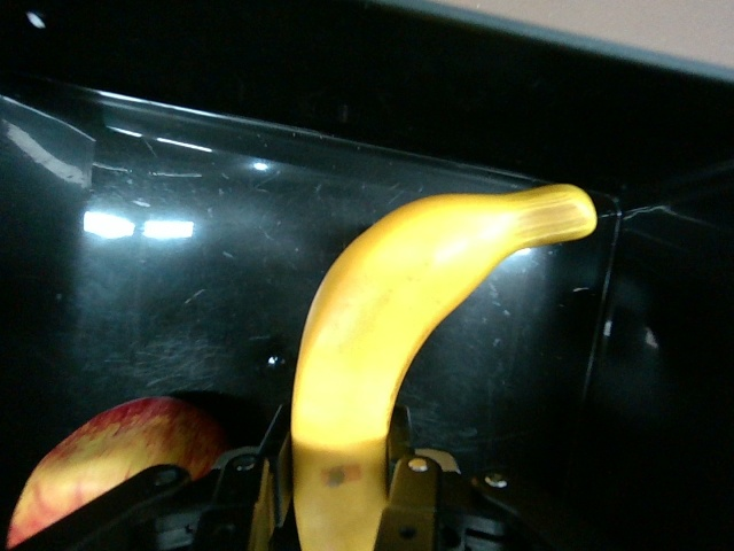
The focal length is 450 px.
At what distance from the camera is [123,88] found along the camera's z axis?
0.194m

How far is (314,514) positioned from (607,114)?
0.154 metres

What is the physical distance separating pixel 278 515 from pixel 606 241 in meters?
0.187

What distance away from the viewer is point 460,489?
0.116 m

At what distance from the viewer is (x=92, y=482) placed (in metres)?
0.141

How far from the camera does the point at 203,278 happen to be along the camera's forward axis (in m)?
0.204

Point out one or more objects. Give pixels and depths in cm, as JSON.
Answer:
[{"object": "box floor", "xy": [172, 299], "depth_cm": 20.3}, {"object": "banana", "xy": [401, 299], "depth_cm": 12.7}]

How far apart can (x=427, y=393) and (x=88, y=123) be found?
19.9 cm

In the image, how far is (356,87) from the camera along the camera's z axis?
0.512 ft

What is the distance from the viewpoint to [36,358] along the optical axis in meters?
0.201

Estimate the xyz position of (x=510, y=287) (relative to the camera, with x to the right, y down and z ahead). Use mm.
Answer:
(67, 3, 212)

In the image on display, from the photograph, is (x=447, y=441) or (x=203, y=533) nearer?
(x=203, y=533)

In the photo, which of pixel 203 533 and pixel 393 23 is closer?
pixel 203 533

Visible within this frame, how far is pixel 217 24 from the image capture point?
0.131 m

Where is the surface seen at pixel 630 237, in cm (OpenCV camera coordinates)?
(12.1, -2.0, 20.7)

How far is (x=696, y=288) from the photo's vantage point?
0.166 meters

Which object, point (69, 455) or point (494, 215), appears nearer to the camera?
point (494, 215)

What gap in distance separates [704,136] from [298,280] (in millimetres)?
163
